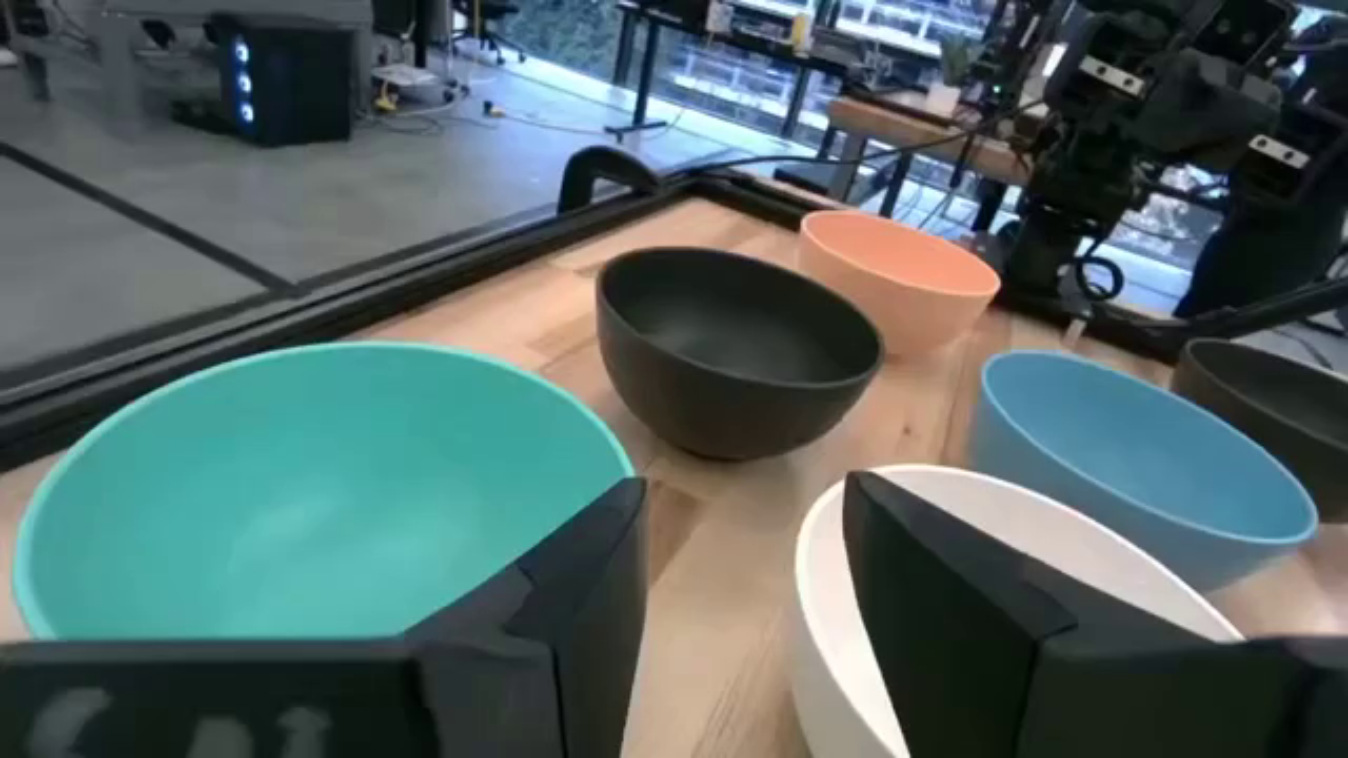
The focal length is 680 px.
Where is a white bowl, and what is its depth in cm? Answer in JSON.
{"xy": [849, 723], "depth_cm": 17.1}
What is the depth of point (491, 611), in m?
0.063
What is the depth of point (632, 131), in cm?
487.4
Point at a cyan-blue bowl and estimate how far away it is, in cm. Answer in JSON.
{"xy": [1083, 432], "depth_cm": 39.9}
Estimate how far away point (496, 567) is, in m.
0.246
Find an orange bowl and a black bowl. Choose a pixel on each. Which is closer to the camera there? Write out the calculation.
Orange bowl: at (877, 249), depth ~ 56.7 cm
Black bowl: at (742, 350), depth ~ 40.5 cm
Depths: 40.5 < 56.7
Answer: black bowl
